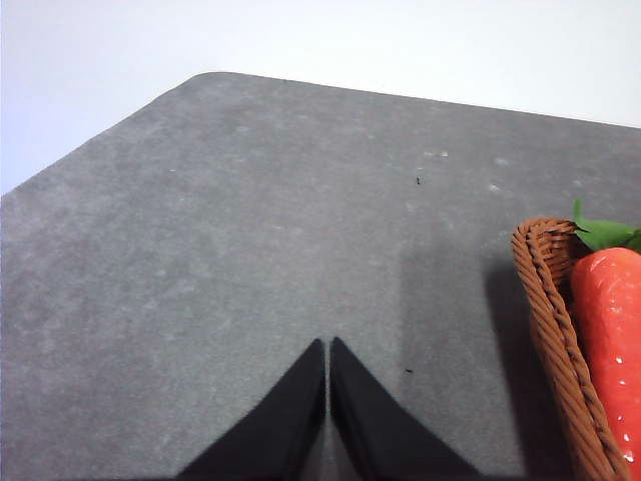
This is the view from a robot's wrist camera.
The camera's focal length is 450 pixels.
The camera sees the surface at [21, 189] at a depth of 394 millimetres.
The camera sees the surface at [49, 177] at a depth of 415 millimetres.
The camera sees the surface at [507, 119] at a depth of 668 millimetres.
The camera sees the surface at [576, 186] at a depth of 497 millimetres.
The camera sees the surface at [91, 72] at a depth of 748 millimetres.
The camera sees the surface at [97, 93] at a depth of 766 millimetres.
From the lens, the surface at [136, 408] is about 234 millimetres away.
